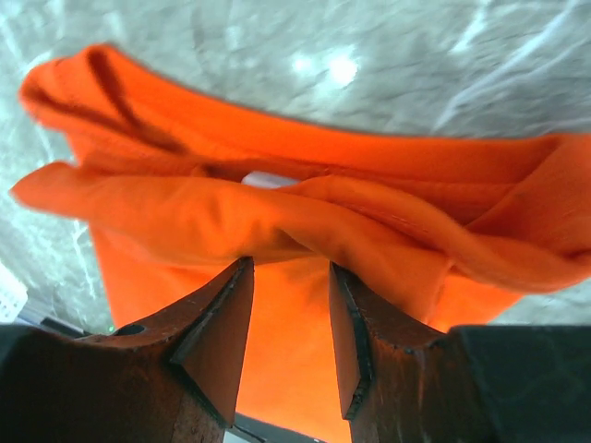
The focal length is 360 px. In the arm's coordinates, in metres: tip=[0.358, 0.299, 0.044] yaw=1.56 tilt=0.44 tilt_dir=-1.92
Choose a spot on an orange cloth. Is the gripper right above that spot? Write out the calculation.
Orange cloth: at (452, 226)
Going straight down, the gripper lands at: (290, 264)
Gap right in the picture ≈ 0.055 m
Gap up in the picture ≈ 0.032 m
Picture right, in the arm's axes = (cos(yaw), sin(yaw)) = (cos(1.56), sin(1.56)) = (0.011, 1.000)
Picture up, in the arm's axes = (-sin(yaw), cos(yaw)) = (-1.000, 0.011)
Move = gap right × picture right + gap up × picture up = 0.055 × (0.011, 1.000) + 0.032 × (-1.000, 0.011) = (-0.031, 0.055) m
New position = tip + move = (0.358, 0.299) + (-0.031, 0.055) = (0.327, 0.354) m
Length of the move = √((-0.031)² + 0.055²) = 0.063 m
Lined up (within 0.02 m)? 0.063 ≥ 0.02, so no
